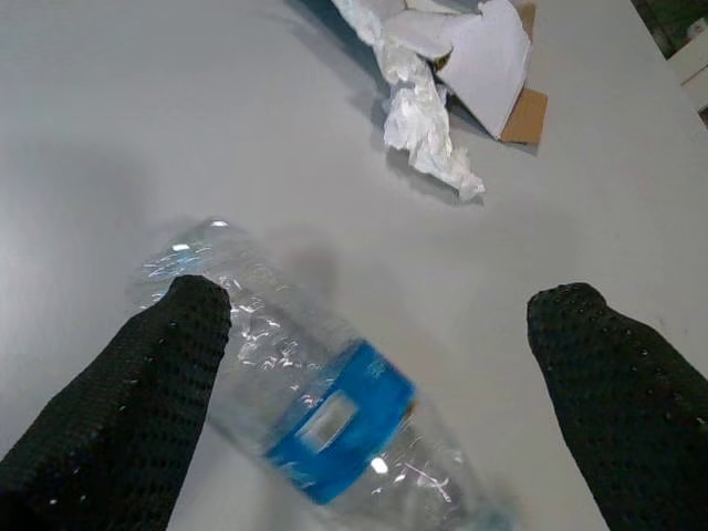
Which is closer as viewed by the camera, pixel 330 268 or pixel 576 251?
pixel 330 268

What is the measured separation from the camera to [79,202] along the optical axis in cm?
17.1

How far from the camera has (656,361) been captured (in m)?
0.067

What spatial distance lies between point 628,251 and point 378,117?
0.622ft

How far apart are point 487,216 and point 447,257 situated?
0.147ft

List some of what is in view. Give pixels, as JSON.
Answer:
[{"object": "blue label band", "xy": [337, 424]}]

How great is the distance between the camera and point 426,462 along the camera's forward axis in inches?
6.95

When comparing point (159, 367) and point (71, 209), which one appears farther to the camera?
point (71, 209)

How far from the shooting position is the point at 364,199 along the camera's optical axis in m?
0.229

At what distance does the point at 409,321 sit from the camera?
207 mm

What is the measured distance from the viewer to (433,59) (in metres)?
0.258

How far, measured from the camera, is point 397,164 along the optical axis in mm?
249

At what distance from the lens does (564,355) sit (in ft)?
0.282

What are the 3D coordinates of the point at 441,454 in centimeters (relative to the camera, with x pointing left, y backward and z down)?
(-3.4, -18.1, 7.8)

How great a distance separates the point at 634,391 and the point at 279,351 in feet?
0.413

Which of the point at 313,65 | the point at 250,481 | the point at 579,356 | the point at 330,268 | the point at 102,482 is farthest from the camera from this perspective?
the point at 313,65

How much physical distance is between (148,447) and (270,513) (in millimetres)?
105

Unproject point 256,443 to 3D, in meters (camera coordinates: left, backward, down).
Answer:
(0.035, -0.158, 0.064)
